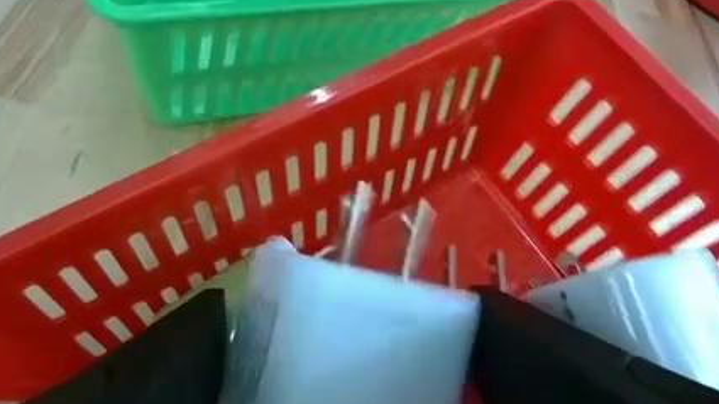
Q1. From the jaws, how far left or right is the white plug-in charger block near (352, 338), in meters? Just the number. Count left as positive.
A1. 0.003

